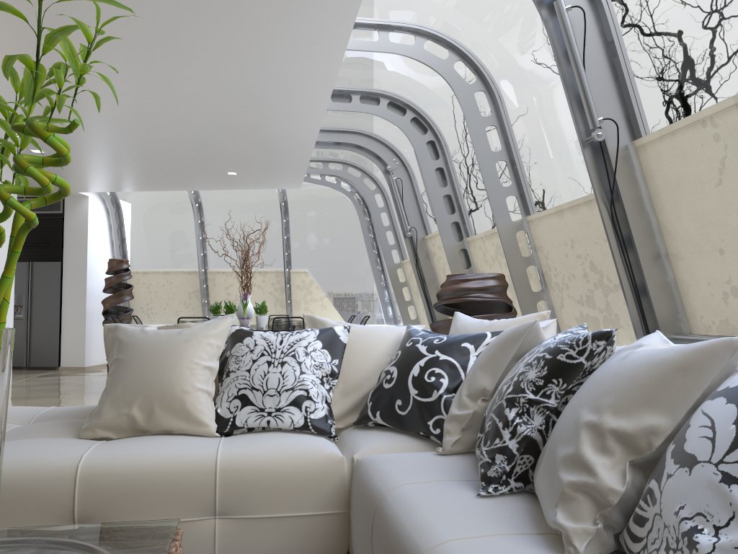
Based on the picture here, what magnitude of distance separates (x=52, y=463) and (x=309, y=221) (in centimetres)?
938

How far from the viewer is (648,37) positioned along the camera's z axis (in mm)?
3326

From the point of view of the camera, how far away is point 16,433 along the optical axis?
2.63 meters

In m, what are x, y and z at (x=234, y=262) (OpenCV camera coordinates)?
(-2.46, -0.27, 11.69)

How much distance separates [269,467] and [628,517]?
130cm

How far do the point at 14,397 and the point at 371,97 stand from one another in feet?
17.2

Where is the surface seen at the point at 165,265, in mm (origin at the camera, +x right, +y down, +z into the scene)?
(-3758, -219, 11797)

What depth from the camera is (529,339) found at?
207 centimetres

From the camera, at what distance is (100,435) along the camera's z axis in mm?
2540

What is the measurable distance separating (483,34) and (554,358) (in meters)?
3.70

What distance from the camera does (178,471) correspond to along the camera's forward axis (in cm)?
220

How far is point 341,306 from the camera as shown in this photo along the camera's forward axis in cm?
1173

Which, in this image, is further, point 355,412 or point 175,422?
point 355,412

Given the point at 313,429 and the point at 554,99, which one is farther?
the point at 554,99

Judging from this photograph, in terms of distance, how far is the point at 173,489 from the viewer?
2177 millimetres

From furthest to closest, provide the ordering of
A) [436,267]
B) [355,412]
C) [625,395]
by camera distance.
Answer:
[436,267]
[355,412]
[625,395]

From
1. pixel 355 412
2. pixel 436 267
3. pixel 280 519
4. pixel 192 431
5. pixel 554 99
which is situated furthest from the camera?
pixel 436 267

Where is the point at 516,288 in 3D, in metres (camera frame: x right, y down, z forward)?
(1.19, 0.09, 5.16)

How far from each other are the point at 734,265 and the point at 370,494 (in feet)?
7.35

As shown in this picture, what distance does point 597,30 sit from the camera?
361 cm

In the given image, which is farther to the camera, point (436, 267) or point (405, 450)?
point (436, 267)

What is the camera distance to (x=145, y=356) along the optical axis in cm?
262

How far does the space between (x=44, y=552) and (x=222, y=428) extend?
1.12 meters
